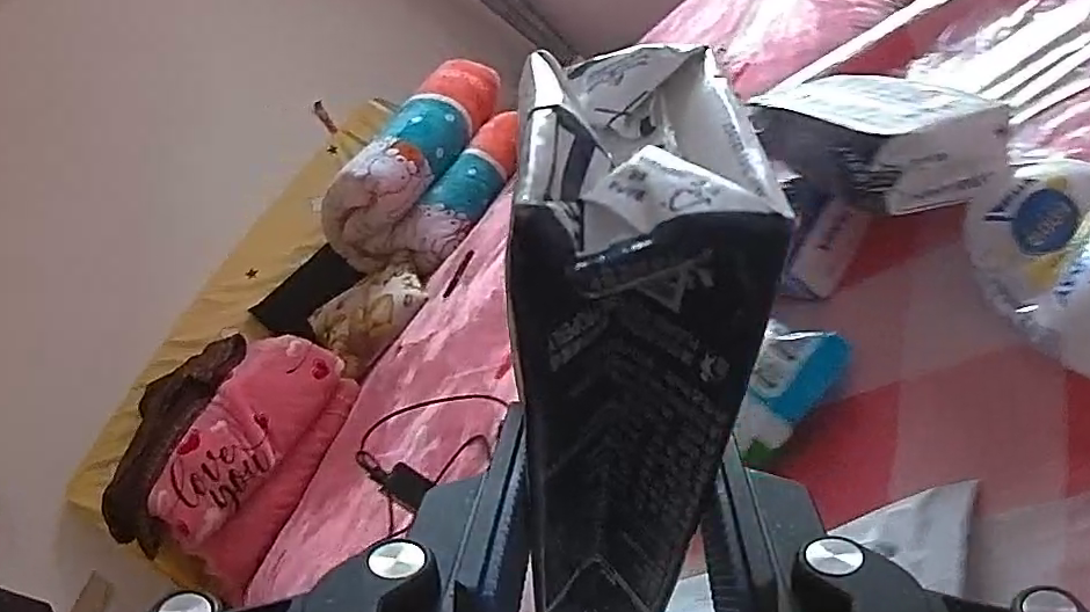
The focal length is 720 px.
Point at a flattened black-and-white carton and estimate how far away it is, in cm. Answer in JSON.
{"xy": [638, 311], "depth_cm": 7.8}
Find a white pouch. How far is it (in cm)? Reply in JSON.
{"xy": [1074, 266], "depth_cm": 16.4}
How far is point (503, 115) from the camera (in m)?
2.31
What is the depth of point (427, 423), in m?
1.08
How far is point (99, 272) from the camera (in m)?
1.90
